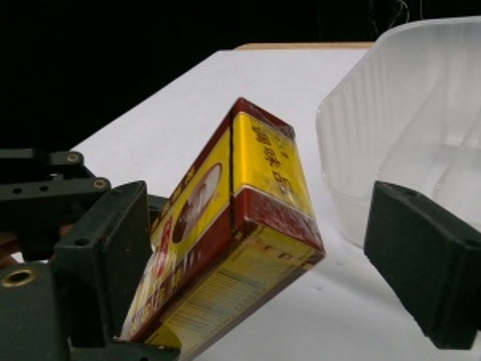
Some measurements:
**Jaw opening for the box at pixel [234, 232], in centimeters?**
7.5 centimeters

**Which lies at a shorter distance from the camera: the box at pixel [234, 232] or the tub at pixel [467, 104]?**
The box

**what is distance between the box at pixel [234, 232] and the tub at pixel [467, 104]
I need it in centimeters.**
24.5 centimeters

